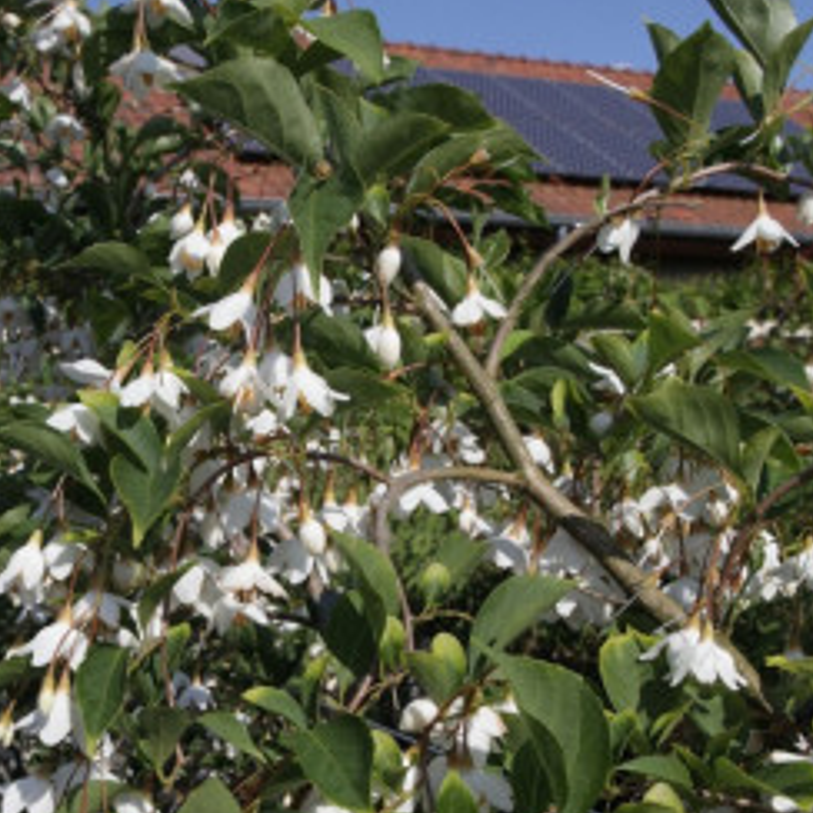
How much is the width of the branch at x=558, y=498 (centimetres)? Leave out the unit. Answer: 0.8
